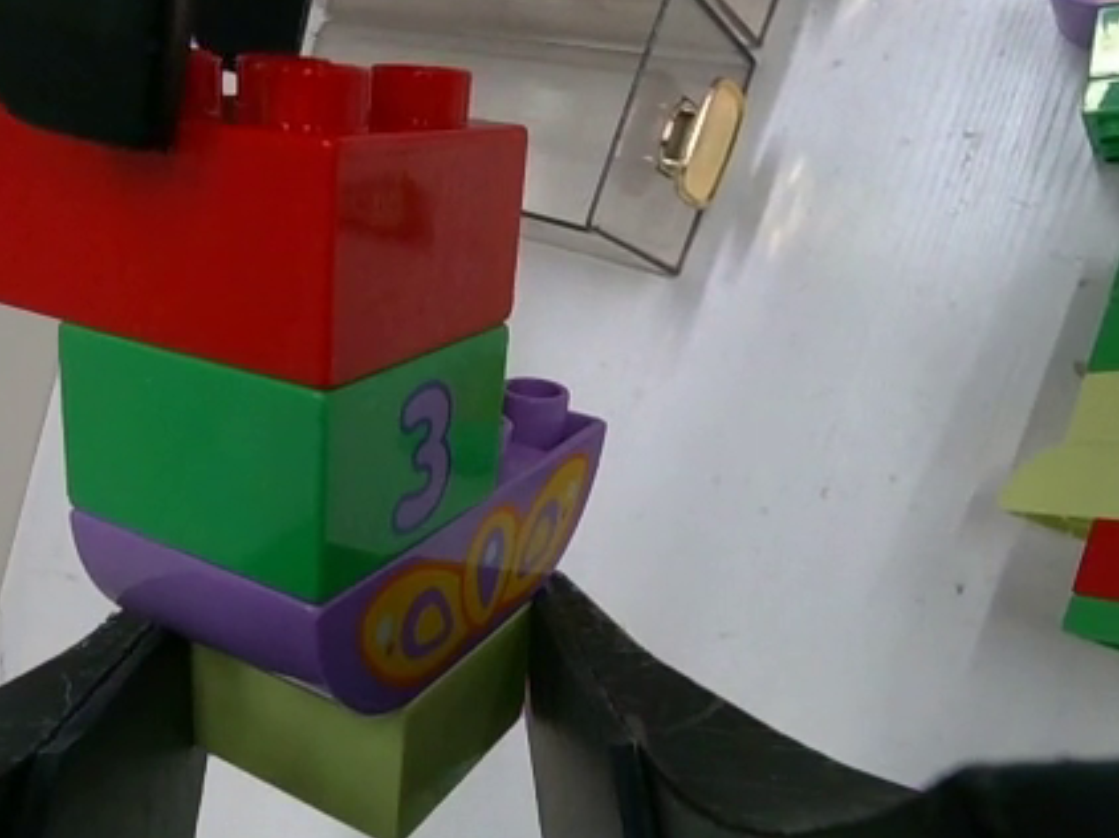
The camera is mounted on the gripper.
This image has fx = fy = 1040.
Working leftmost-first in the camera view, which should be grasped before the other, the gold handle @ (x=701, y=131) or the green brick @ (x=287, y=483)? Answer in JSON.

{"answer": "the green brick"}

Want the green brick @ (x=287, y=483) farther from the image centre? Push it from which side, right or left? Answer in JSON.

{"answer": "right"}

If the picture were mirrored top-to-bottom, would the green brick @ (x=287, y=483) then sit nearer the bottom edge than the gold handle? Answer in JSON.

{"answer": "no"}

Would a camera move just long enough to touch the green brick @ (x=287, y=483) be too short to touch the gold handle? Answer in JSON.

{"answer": "yes"}

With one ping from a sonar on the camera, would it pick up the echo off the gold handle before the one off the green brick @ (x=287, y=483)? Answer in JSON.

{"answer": "no"}

